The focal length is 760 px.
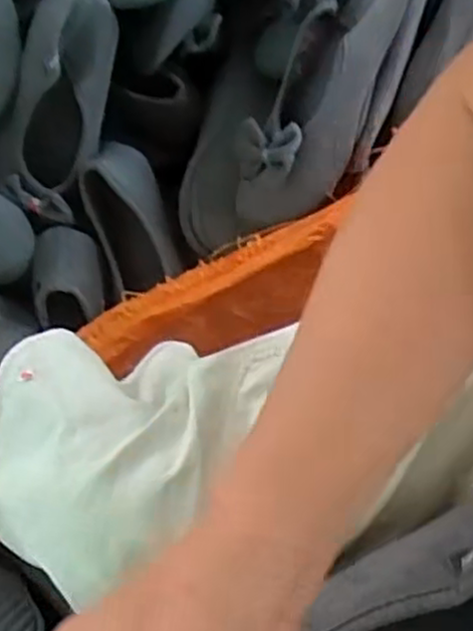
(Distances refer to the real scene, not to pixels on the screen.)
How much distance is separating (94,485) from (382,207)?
195 millimetres

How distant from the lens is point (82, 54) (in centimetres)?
67.9

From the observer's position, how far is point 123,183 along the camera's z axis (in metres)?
0.708

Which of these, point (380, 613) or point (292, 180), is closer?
point (380, 613)

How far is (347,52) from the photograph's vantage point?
643mm

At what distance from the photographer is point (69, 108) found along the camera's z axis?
2.233 feet

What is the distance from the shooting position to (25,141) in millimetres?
691

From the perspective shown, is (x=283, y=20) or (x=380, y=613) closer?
(x=380, y=613)

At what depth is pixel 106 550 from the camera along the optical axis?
365 millimetres

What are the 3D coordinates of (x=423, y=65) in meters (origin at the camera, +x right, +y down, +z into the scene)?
(0.164, -0.219, 0.693)

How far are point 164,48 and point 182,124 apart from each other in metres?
0.076

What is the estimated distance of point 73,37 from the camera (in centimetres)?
66.9

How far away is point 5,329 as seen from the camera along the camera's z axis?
71.2cm

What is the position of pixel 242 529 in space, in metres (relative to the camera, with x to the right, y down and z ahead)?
(0.002, 0.073, 0.254)

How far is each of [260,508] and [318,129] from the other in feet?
1.453

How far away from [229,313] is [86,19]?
279mm

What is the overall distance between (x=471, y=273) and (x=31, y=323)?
0.517 metres

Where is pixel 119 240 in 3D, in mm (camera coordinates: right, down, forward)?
(-112, -71, 731)

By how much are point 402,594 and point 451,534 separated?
0.129 ft

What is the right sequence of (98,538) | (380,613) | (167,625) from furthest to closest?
(98,538) → (380,613) → (167,625)

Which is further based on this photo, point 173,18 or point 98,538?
point 173,18

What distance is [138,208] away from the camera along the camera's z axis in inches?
28.05

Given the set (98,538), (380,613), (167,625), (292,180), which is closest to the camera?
(167,625)
